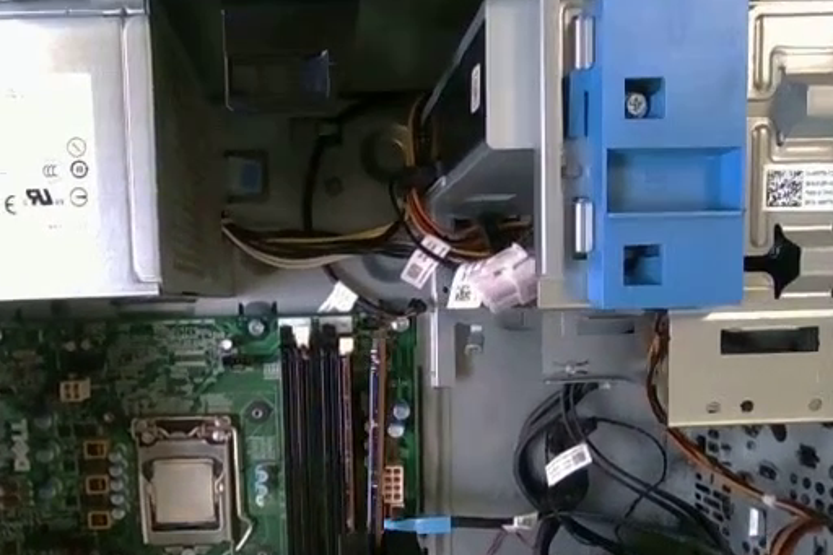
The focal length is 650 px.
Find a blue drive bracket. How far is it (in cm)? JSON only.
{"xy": [659, 100], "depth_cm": 16.7}
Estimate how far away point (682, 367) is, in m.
0.181
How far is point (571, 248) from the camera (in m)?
0.178
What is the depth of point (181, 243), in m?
0.208
